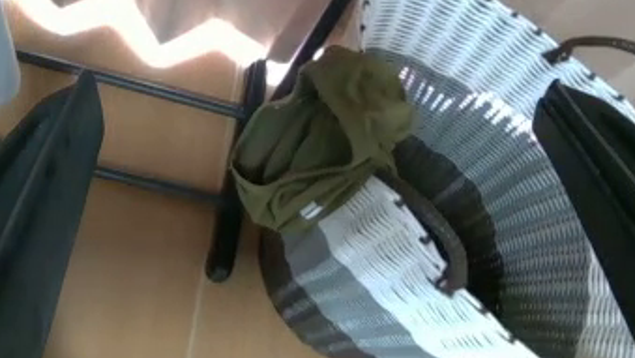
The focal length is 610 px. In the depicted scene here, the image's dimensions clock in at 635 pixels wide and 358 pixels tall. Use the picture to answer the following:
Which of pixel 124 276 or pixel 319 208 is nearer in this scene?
pixel 319 208

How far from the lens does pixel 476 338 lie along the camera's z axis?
0.585 metres

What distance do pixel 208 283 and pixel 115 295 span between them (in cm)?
13.7

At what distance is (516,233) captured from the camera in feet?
2.803

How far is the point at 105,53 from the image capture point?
0.963 m

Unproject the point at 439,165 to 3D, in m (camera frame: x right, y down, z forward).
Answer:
(0.187, -0.021, 0.937)

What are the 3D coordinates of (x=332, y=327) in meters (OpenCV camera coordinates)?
(0.020, 0.196, 0.825)

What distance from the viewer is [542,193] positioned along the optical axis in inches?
32.04

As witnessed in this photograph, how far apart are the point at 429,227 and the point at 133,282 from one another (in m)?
0.500

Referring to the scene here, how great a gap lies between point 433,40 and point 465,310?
14.38 inches

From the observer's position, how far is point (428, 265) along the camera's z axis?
56.8 cm

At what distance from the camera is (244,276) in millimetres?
941

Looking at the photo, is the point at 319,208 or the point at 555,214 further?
the point at 555,214

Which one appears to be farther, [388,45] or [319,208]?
[388,45]

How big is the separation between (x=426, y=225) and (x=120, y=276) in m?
0.505

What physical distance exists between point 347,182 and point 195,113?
0.519m

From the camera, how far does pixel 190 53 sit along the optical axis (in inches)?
39.99

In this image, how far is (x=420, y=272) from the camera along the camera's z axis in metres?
0.582

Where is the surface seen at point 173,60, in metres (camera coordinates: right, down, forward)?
(-0.243, -0.200, 1.001)

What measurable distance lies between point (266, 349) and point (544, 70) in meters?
0.553

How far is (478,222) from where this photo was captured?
0.910 meters
